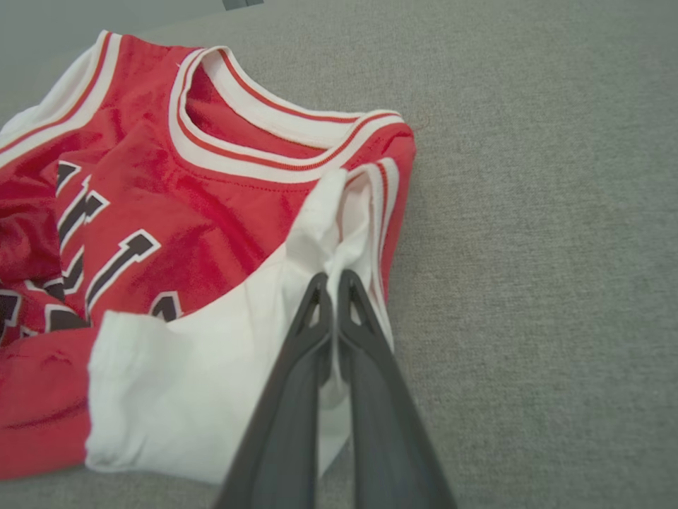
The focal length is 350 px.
Guess how far the surface at (121, 40) is from the lens. In inches, please. Digits only. 8.5
What's the camera-distance offset of the surface at (306, 174) beyond the surface at (667, 359), in inches? Digits only. 1.9
depth from camera for the surface at (568, 376)
In inches, please. Digits only. 4.5
Where along the depth axis is the surface at (311, 40), counting from the camera, in inches? Digits only. 9.6
